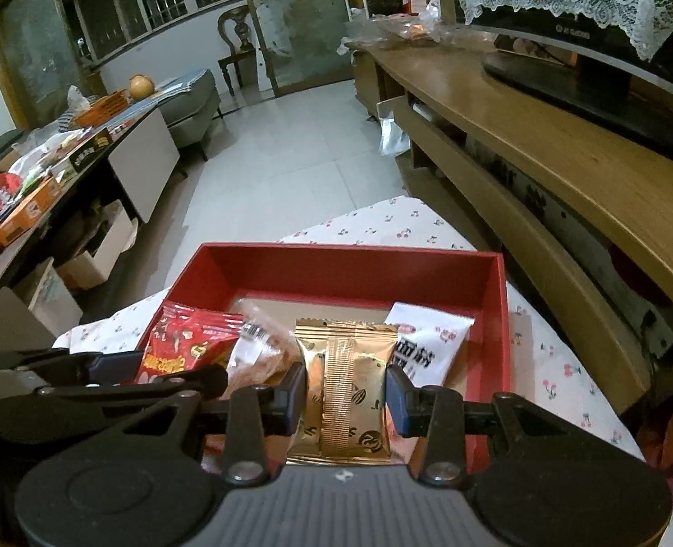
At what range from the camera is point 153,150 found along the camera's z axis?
1100mm

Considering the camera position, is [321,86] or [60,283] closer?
[60,283]

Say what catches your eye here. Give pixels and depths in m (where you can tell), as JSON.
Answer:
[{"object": "cluttered side table", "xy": [48, 183]}, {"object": "gold packet", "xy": [347, 386], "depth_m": 0.135}, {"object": "red bag", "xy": [183, 341], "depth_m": 0.178}, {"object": "clear-wrapped brown snack", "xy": [262, 346]}, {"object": "red box", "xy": [350, 269], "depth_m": 0.296}, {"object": "white packet", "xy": [431, 346], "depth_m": 0.239}]

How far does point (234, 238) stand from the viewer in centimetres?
96.9

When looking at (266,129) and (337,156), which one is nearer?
(337,156)

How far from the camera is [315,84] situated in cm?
224.1

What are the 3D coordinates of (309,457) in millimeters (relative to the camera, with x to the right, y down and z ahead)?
(-11, 74, 120)

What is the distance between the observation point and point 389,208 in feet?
1.396

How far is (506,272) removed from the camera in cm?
36.6

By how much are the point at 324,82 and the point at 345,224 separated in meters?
2.289

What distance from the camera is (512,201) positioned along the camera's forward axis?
32.9 cm

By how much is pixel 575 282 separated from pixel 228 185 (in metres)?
1.247

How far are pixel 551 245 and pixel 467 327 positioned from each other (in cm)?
13.2

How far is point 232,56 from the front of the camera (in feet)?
8.508

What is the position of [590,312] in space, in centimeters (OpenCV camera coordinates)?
(20.9, 2.9, 21.8)

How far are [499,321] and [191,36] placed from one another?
3840 mm

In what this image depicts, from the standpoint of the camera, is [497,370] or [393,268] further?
[393,268]

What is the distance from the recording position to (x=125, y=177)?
2.879ft
